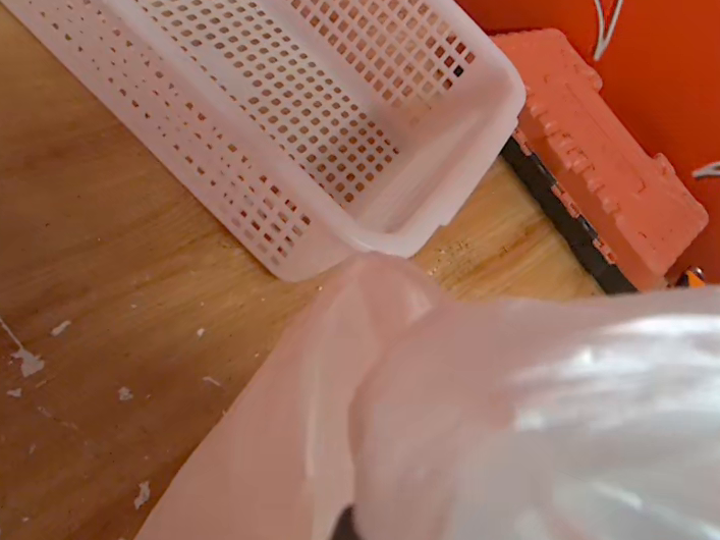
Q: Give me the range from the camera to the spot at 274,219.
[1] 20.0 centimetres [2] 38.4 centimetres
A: 2
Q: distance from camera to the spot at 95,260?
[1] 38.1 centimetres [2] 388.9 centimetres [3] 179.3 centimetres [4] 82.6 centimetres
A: 1
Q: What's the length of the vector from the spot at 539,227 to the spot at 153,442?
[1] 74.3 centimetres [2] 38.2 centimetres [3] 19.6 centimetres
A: 2
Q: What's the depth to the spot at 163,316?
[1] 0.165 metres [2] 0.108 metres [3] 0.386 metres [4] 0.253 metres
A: 3
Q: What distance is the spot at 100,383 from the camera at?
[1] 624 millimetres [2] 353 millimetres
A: 2
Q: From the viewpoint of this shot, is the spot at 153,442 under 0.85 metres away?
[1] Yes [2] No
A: 1
